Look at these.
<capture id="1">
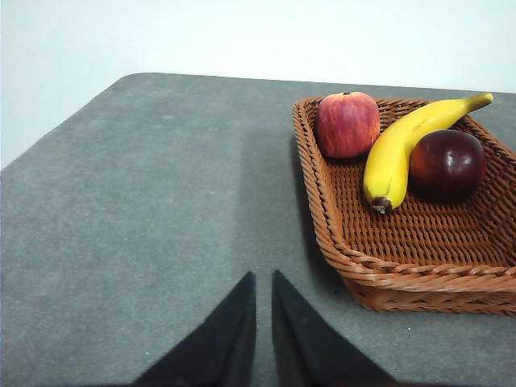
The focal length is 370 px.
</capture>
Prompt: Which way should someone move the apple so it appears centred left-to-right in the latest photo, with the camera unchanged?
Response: Left.

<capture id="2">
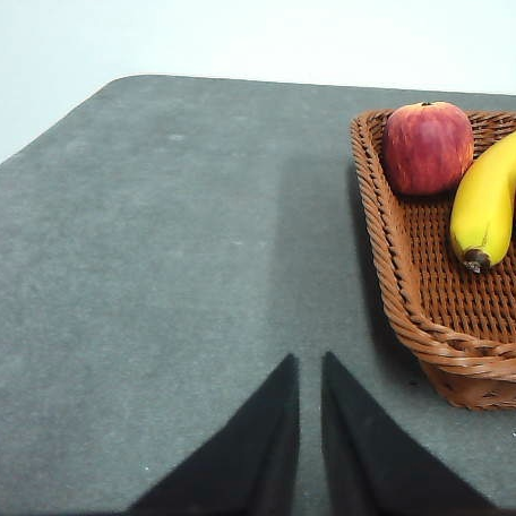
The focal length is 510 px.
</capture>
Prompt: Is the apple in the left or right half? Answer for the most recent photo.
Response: Right.

